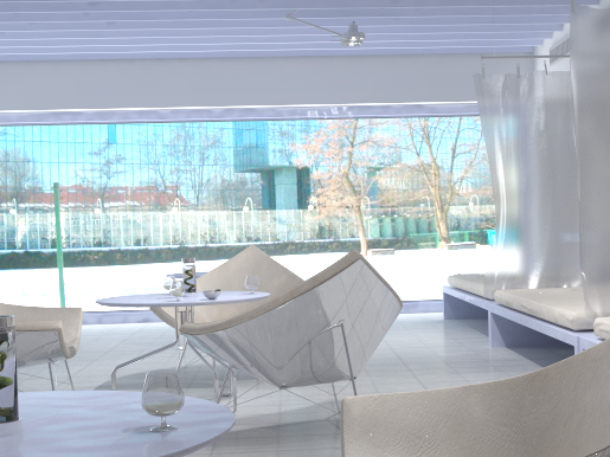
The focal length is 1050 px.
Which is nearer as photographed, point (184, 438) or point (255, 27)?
point (184, 438)

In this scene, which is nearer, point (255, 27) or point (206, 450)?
point (206, 450)

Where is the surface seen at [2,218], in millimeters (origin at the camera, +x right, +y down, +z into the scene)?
(-3262, -105, 11605)

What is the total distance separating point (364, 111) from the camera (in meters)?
10.0

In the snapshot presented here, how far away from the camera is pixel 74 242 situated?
11614 mm

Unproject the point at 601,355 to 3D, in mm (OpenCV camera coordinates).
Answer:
(611, 262, 2129)

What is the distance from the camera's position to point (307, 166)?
1165cm

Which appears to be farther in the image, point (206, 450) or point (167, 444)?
point (206, 450)

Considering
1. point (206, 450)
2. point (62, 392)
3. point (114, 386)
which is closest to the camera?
point (62, 392)

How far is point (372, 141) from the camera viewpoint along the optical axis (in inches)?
459

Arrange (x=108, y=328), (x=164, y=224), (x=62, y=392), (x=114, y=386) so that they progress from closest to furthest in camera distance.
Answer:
(x=62, y=392), (x=114, y=386), (x=108, y=328), (x=164, y=224)

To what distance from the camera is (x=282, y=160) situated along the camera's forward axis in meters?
11.7

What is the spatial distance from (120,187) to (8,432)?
33.1ft

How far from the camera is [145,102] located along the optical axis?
9854 mm

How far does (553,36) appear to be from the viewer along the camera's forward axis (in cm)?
914

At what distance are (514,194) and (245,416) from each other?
3.06 m

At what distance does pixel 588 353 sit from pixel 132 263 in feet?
32.1

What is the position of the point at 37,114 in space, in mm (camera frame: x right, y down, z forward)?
(-2483, -1060, 9977)

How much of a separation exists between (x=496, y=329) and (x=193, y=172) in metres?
5.40

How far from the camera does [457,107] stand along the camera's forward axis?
10038mm

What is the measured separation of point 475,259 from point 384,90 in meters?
2.70

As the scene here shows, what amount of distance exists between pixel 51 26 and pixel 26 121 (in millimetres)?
1771

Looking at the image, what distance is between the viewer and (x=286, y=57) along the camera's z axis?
987cm
